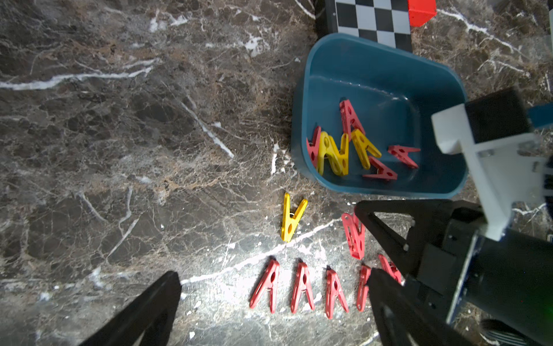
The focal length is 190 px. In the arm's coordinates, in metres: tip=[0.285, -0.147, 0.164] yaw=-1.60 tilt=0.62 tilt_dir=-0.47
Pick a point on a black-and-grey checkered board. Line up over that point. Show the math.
Black-and-grey checkered board: at (373, 19)
Going straight down, the gripper lands at: (236, 223)
Offset right in the picture: about 0.186 m
Offset up in the picture: about 0.262 m
Picture right, in the arm's axes = (cos(yaw), sin(yaw)) = (cos(-1.60), sin(-1.60)) = (-0.029, -1.000)
Picture up, in the arm's axes = (-sin(yaw), cos(yaw)) = (1.000, -0.029)
Move = offset right * picture right + offset up * picture up = 0.186 * (-0.029, -1.000) + 0.262 * (1.000, -0.029) = (0.257, -0.194) m
Target = tip + move = (0.285, -0.147) + (0.257, -0.194) = (0.542, -0.341) m
Length of the move = sqrt(0.257^2 + (-0.194)^2) = 0.322 m
Lined up before the move (within 0.02 m)? 0.322 >= 0.02, so no
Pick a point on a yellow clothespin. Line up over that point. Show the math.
Yellow clothespin: at (289, 221)
Going straight down, the gripper lands at: (236, 223)
Offset right in the picture: about 0.064 m
Offset up in the picture: about 0.001 m
Picture right, in the arm's axes = (cos(yaw), sin(yaw)) = (cos(-1.60), sin(-1.60)) = (-0.029, -1.000)
Picture up, in the arm's axes = (-sin(yaw), cos(yaw)) = (1.000, -0.029)
Move = offset right * picture right + offset up * picture up = 0.064 * (-0.029, -1.000) + 0.001 * (1.000, -0.029) = (-0.001, -0.064) m
Target = tip + move = (0.285, -0.147) + (-0.001, -0.064) = (0.284, -0.211) m
Length of the move = sqrt((-0.001)^2 + (-0.064)^2) = 0.064 m
Lined up before the move (within 0.02 m)? 0.064 >= 0.02, so no
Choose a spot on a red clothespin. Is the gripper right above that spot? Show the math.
Red clothespin: at (269, 280)
Going straight down, the gripper lands at: (236, 223)
Offset right in the picture: about 0.039 m
Offset up in the picture: about -0.063 m
Picture right, in the arm's axes = (cos(yaw), sin(yaw)) = (cos(-1.60), sin(-1.60)) = (-0.029, -1.000)
Picture up, in the arm's axes = (-sin(yaw), cos(yaw)) = (1.000, -0.029)
Move = offset right * picture right + offset up * picture up = 0.039 * (-0.029, -1.000) + (-0.063) * (1.000, -0.029) = (-0.064, -0.037) m
Target = tip + move = (0.285, -0.147) + (-0.064, -0.037) = (0.221, -0.184) m
Length of the move = sqrt((-0.064)^2 + (-0.037)^2) = 0.074 m
Lined up (within 0.02 m)? 0.074 >= 0.02, so no
